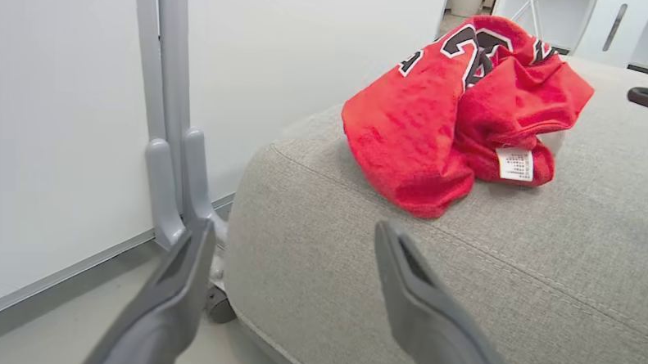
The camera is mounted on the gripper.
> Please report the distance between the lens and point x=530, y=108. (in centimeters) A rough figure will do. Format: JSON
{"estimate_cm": 35}
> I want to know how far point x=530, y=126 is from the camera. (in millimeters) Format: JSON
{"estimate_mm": 320}
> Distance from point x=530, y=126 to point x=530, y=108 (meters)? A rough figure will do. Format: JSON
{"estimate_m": 0.04}
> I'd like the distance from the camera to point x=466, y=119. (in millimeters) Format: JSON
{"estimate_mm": 332}
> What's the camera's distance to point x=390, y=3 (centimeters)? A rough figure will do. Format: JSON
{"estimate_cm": 100}
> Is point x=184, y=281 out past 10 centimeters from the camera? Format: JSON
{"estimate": false}
